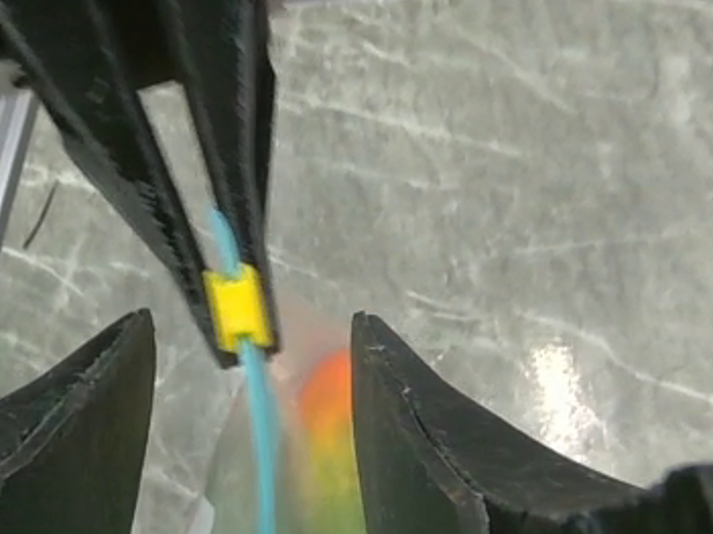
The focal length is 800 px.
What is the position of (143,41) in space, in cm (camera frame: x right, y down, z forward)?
(-4.6, -4.9, 16.6)

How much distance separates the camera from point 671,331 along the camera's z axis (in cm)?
39.2

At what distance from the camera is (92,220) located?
0.47 m

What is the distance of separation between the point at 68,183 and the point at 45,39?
37.6 cm

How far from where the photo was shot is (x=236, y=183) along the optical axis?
0.513ft

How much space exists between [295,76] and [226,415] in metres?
0.22

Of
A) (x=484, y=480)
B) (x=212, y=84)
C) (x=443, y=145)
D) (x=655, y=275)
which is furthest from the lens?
(x=443, y=145)

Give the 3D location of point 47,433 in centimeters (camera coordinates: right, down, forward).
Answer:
(-3.4, 1.8, 8.5)

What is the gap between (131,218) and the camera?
0.529ft

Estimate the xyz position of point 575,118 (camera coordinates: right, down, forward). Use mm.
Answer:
(121, -83, 453)

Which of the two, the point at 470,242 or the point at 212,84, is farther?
the point at 470,242

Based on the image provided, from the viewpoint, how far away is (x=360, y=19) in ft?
1.68

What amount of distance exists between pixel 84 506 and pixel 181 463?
31.7cm

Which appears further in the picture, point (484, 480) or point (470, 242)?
point (470, 242)

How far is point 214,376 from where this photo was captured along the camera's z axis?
1.368 ft

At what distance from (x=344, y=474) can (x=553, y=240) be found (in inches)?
8.89

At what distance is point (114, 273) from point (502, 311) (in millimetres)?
219

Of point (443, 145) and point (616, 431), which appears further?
point (443, 145)

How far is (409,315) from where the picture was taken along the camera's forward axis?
0.42 metres

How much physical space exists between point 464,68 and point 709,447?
0.25m

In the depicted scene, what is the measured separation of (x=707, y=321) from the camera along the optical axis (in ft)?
1.28

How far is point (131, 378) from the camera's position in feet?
0.40

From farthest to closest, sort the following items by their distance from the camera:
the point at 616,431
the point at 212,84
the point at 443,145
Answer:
1. the point at 443,145
2. the point at 616,431
3. the point at 212,84
